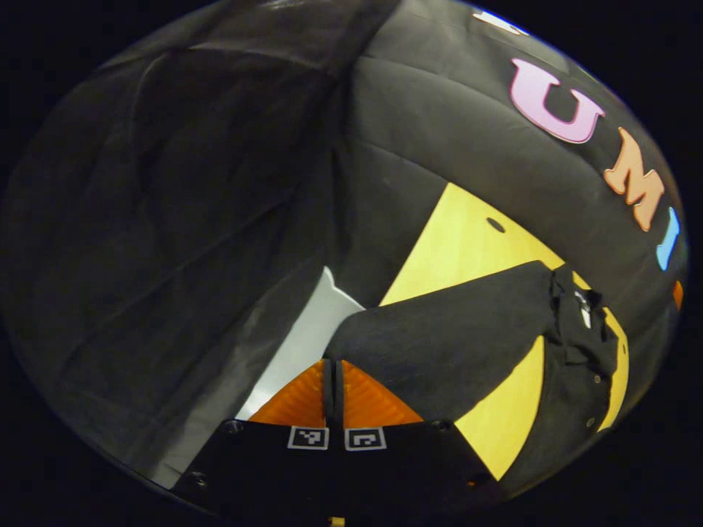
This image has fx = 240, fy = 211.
Please verify whether the lens is less than 50 centimetres from the yellow table seen at (461,241). Return a boolean.
Answer:
True
Tell me the distance from the camera to the point at (304,394). Answer in a sentence.
Answer:
The point at (304,394) appears at a camera distance of 9.4 centimetres.
How much is the distance from the yellow table seen at (461,241) to the point at (288,304)? Answer in a sentence.
Answer:
The distance separating the yellow table seen at (461,241) and the point at (288,304) is roughly 69.2 centimetres.
Where along the depth axis is the point at (447,251), counting from the camera? Answer in a sentence.
Answer:
The camera is separated from the point at (447,251) by 26.8 centimetres.
Please determine how far apart the point at (305,388) and the point at (447,251) are. Answer in a sentence.
Answer:
A string stretched from the point at (305,388) to the point at (447,251) would measure 23.6 centimetres.
Which is closer to where the photo was taken from, the point at (270,420) or the point at (521,239)? Answer in a sentence.
Answer:
Depth-wise, of the point at (270,420) and the point at (521,239), the nearer is the point at (270,420).
